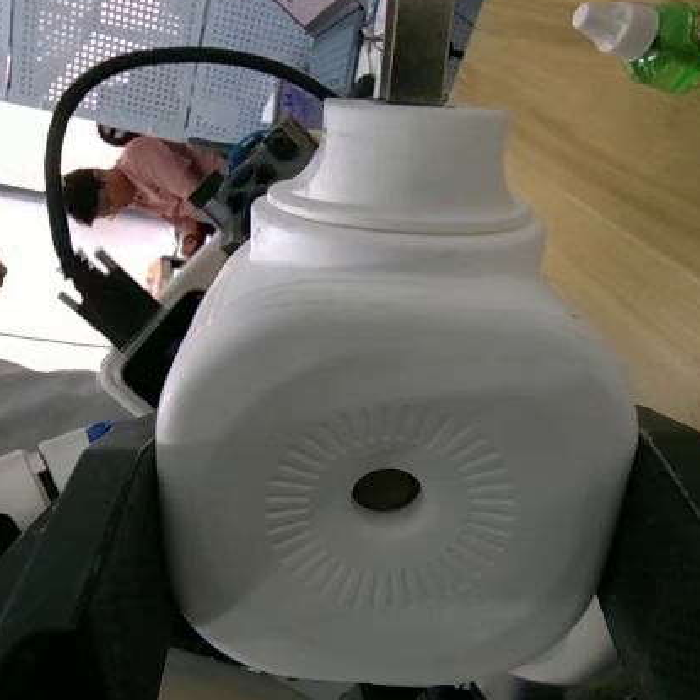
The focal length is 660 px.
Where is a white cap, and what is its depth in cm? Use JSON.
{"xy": [619, 27], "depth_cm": 33.4}
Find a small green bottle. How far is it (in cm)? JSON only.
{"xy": [668, 44], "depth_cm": 33.9}
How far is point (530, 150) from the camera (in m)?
0.494
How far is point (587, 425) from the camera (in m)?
0.073
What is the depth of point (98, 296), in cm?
22.9
